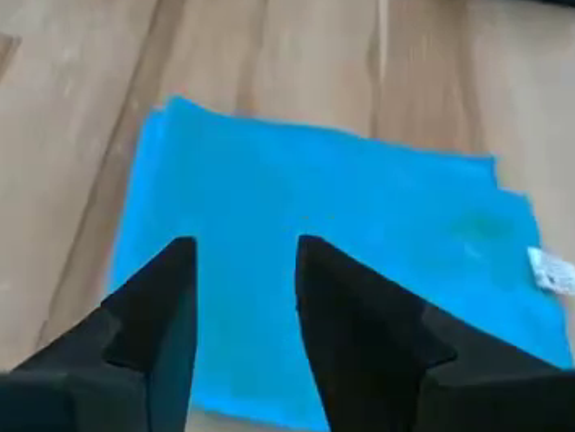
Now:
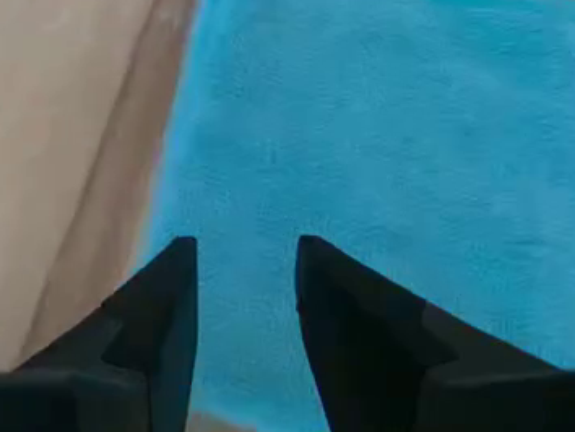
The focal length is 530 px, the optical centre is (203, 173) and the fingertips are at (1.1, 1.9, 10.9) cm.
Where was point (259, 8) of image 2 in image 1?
[179, 145]
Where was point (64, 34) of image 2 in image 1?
[49, 163]
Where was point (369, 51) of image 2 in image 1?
[251, 170]
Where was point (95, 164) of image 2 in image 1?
[71, 252]
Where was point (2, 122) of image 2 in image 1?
[9, 223]
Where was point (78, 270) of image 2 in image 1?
[62, 321]
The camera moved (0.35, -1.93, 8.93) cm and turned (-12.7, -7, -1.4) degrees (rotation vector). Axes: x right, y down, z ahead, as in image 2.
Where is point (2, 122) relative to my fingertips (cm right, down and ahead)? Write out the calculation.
In image 1: (9, 223)
Lens distortion: small
Corrected for the turn = (9, 223) rotated by (12.7, 7, 1.4) degrees = (79, 101)
Parallax in x = 79 − 2 = 77 px
Pixels from centre = 79 − 203 = -124 px
Depth = (focal length × move right − pixels from centre × move ahead) ÷ parallax = (530 × 0.35 − (-124) × 8.93) ÷ 77 = (185.5 − (-1107.32)) ÷ 77 = 1292.82 ÷ 77 = 16.8 cm
Right of the camera = (x − centre x) × depth ÷ focal length = (2 − 203) × 16.8 ÷ 530 = -6.4 cm
Down from the camera = (y − centre y) × depth ÷ focal length = (122 − 173) × 16.8 ÷ 530 = -1.6 cm
Offset = (right, down, depth) − fingertips = (-6.4, -1.6, 16.8) − (1.1, 1.9, 10.9) = (-7.5, -3.5, 5.9) cm
Would closing now pinch that exact spot? no
